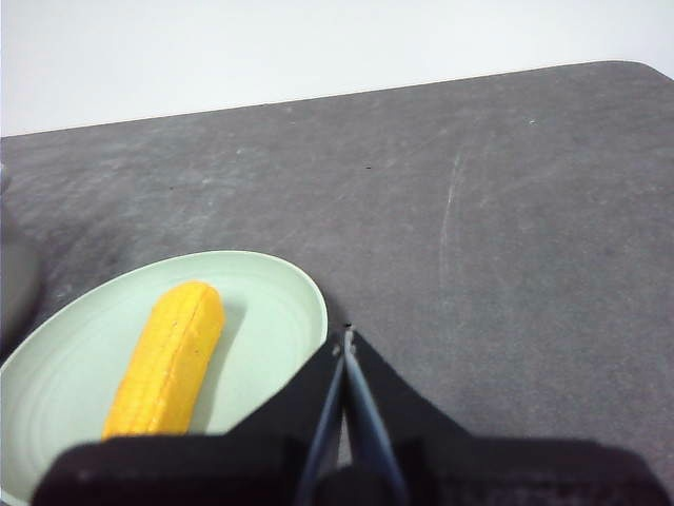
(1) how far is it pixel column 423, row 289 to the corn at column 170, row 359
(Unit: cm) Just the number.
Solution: 17.1
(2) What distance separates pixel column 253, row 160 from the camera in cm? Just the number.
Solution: 57.9
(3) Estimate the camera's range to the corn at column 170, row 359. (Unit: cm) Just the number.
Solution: 25.6
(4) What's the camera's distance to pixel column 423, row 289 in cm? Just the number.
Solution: 33.4
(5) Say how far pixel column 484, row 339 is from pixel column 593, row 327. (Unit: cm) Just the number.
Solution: 6.3
